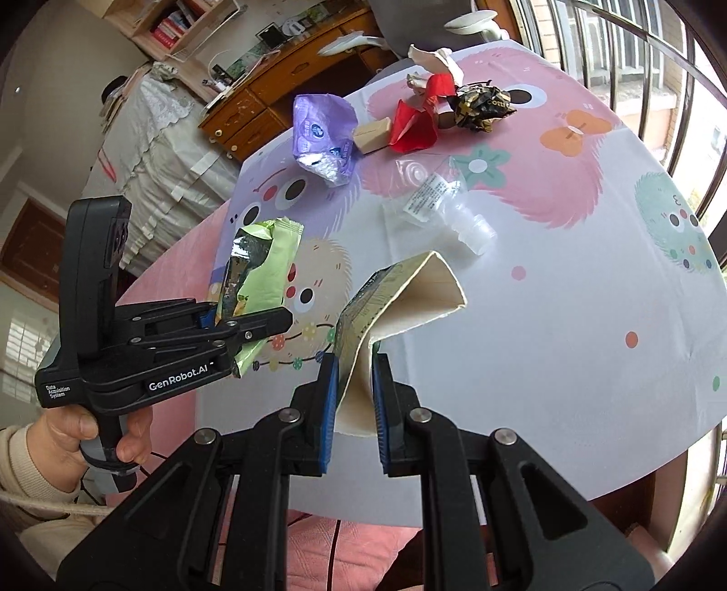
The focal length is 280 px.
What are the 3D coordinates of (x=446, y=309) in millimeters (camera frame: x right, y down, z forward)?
(49, 13, 146)

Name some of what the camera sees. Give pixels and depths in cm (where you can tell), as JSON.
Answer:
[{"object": "crumpled black-and-gold wrapper", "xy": [482, 107], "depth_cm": 22.6}, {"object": "clear plastic pouch", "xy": [436, 200]}]

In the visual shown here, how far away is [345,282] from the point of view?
280mm

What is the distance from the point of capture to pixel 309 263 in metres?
0.318

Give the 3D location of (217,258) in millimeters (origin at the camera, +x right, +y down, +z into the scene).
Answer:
(-243, -49, 452)

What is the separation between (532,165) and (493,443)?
26.2 cm

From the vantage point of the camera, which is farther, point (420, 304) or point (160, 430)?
point (160, 430)

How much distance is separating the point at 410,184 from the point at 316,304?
0.153 m

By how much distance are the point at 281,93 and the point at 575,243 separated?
1.278 m

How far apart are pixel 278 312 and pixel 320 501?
0.591ft

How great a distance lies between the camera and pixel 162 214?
139.4 centimetres

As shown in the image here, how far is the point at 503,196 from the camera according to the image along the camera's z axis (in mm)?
224

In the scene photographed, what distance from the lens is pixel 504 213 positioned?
0.716 feet

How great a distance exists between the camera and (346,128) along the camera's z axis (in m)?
0.344

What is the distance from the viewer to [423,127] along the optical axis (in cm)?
28.8

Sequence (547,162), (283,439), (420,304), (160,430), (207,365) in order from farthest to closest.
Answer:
1. (160,430)
2. (547,162)
3. (420,304)
4. (207,365)
5. (283,439)

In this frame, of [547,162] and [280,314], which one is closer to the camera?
[280,314]

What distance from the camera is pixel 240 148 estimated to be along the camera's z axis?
124.3cm
